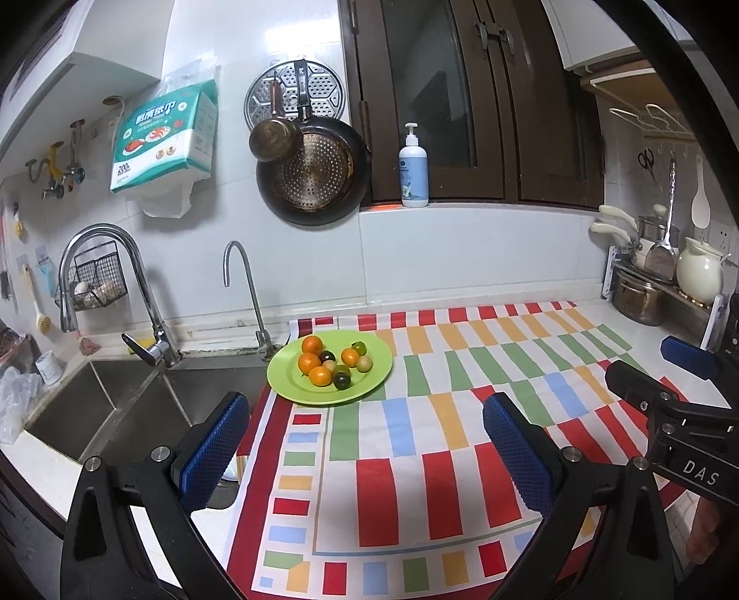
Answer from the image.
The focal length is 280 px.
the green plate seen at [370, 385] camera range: 0.422m
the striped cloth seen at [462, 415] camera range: 0.363m
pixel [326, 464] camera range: 0.311m
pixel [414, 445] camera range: 0.329m
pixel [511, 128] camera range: 0.532m
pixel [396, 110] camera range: 0.522m
